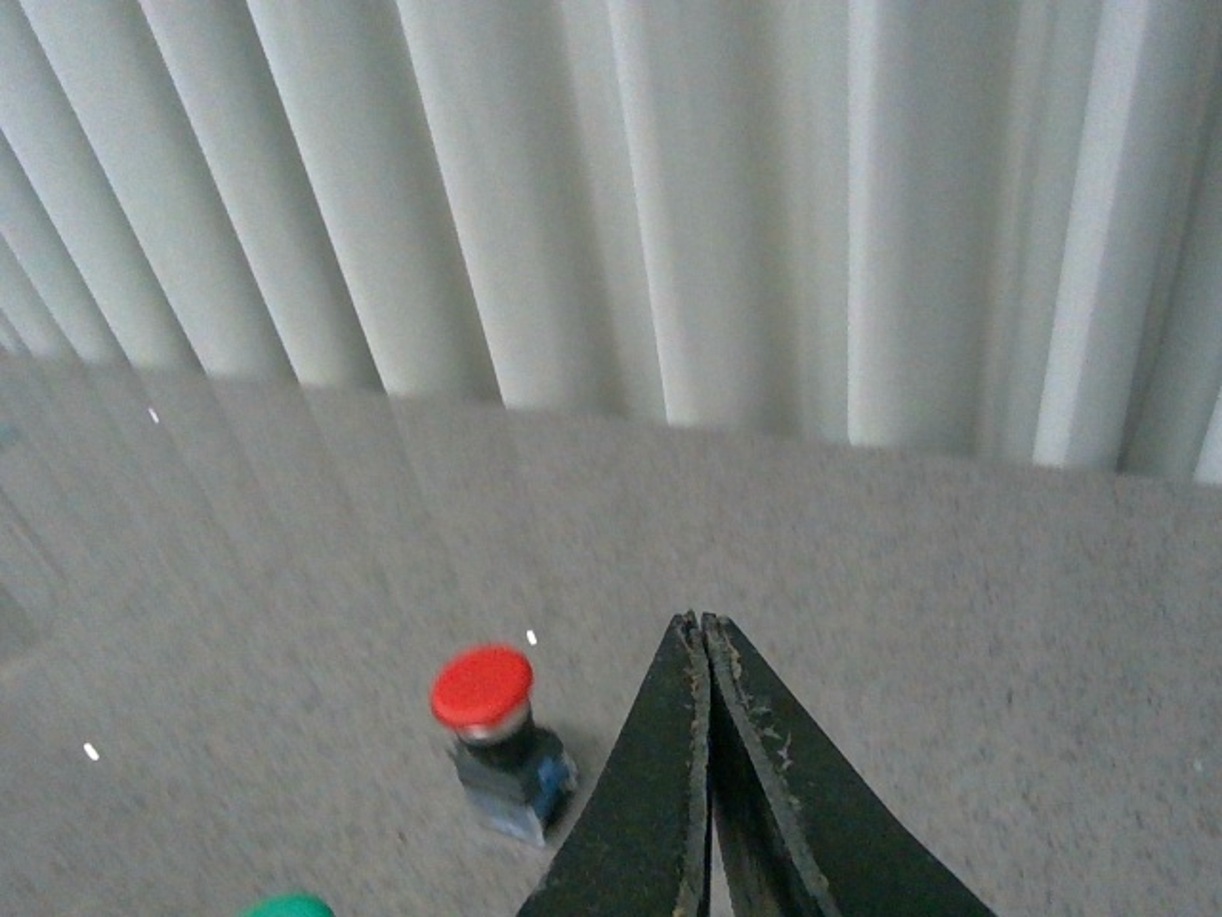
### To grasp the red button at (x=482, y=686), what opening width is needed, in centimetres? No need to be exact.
4cm wide.

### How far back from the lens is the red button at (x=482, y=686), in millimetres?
Depth: 274mm.

